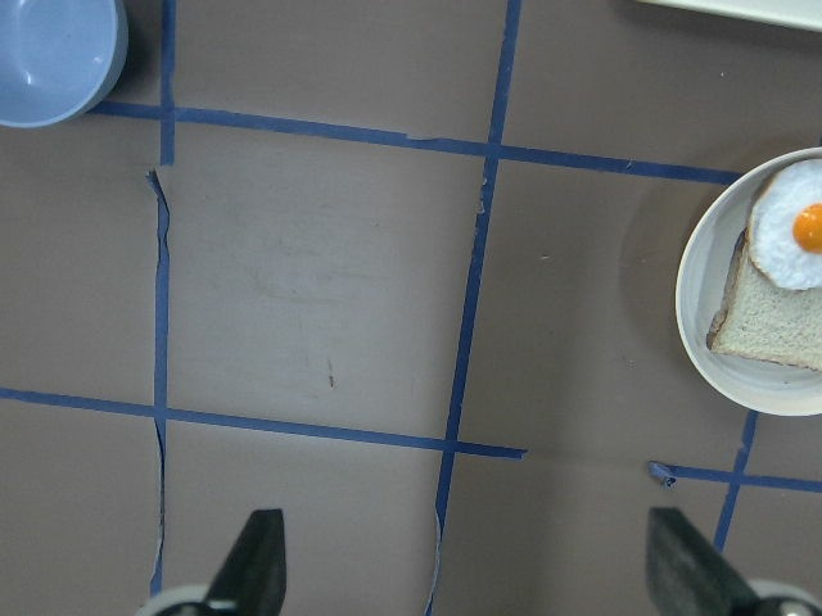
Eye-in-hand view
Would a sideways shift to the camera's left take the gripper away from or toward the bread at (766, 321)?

away from

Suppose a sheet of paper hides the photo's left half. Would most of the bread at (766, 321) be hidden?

no

